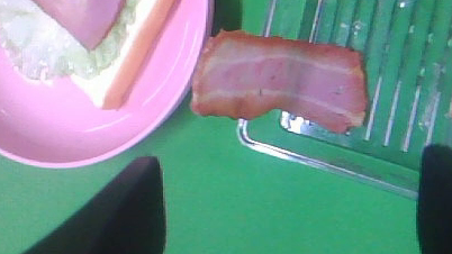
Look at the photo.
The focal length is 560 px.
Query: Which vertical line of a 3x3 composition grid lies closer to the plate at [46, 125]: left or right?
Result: left
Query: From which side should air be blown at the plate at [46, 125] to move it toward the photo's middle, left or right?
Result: left
